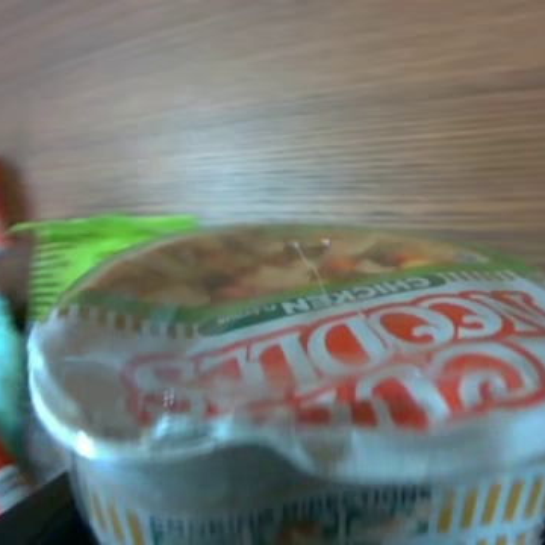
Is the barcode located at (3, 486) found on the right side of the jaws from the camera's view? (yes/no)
no
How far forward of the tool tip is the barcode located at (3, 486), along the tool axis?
around 9.3cm
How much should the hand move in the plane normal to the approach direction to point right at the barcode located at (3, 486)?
left: 15.2cm and down: 11.6cm
